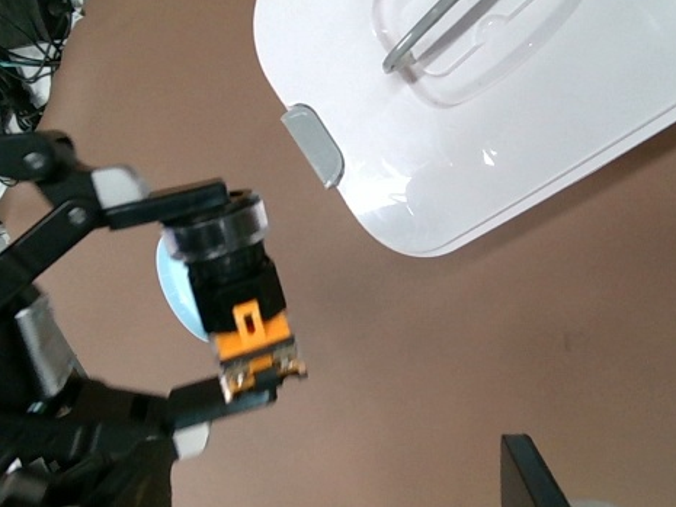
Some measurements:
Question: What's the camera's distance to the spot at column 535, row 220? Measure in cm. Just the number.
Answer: 49.5

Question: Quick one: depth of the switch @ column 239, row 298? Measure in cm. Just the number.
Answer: 25.9

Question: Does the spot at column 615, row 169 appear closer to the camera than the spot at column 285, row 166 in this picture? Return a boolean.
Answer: true

